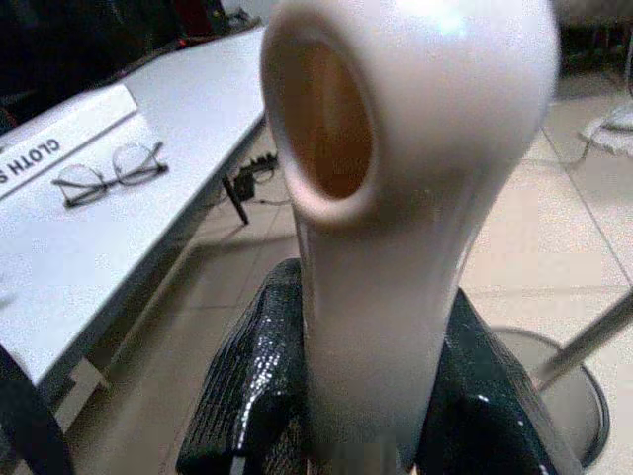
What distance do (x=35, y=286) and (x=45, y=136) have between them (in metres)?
0.381

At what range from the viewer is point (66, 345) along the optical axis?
0.287 m

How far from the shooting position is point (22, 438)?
24.3cm

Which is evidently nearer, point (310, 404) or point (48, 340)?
point (310, 404)

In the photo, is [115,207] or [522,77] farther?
[115,207]

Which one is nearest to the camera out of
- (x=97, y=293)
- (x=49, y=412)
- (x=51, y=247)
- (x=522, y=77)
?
(x=522, y=77)

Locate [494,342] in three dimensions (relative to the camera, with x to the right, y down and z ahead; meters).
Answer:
(0.026, 0.016, 0.060)

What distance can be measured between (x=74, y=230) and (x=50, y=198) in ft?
0.452

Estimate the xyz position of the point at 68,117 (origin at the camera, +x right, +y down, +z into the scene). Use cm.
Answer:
(-41.4, -19.9, 66.5)

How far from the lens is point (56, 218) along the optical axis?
1.554 feet

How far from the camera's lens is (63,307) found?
0.327m

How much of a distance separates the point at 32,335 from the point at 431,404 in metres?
0.346

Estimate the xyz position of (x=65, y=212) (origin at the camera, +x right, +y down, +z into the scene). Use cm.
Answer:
(-30.2, -3.1, 48.0)

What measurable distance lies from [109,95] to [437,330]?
820 mm

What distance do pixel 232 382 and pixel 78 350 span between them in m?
0.295

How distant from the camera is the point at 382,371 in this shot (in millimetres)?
56

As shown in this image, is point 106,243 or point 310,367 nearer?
point 310,367

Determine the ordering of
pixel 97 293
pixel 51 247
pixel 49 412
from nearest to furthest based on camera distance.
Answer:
pixel 49 412, pixel 97 293, pixel 51 247

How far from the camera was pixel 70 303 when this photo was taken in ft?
1.080

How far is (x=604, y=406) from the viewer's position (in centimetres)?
57.4

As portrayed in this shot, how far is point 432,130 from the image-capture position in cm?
5.1

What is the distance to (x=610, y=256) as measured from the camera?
0.997m
